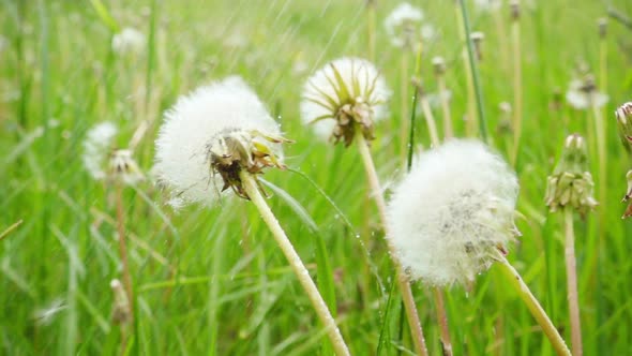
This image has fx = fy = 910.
**Could you tell me the width of the fluffy dandelion puff near (453, 212)?**
Roughly 4.0 centimetres

**For the dandelion stem near (123, 260) and the fluffy dandelion puff near (453, 212), which is farther from the camera?**
The dandelion stem

**Distance from the dandelion stem near (123, 260) to the fluffy dandelion puff near (453, 212)?**
Roughly 19.8 centimetres

